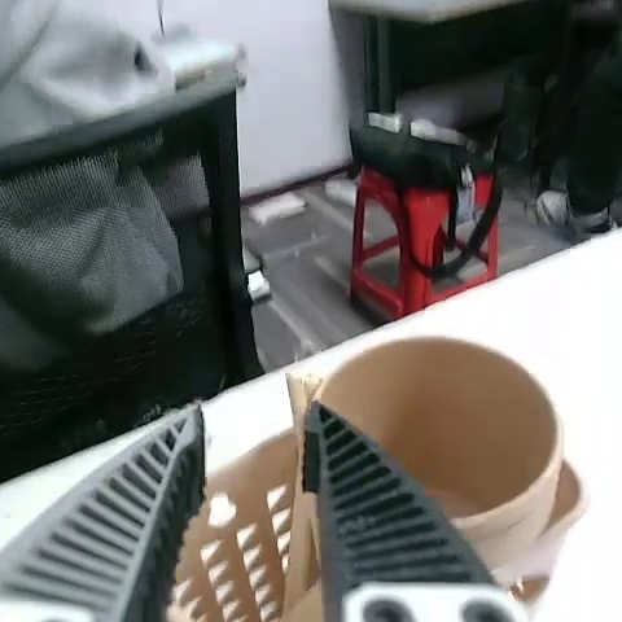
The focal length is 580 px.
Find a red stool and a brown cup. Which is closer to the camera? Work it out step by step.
Red stool: pixel (421, 236), depth ≈ 141.8 cm
Brown cup: pixel (464, 417), depth ≈ 21.0 cm
Depths: 21.0 < 141.8
Closer to the camera: brown cup
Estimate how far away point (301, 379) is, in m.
0.195
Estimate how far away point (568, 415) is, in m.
0.402
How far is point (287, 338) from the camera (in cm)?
165.0
